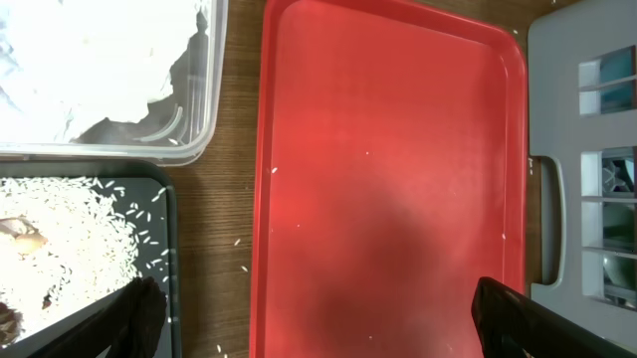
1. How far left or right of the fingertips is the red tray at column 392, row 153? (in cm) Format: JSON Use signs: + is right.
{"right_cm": 7.2}
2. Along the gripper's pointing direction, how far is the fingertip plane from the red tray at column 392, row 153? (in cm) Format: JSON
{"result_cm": 22.3}
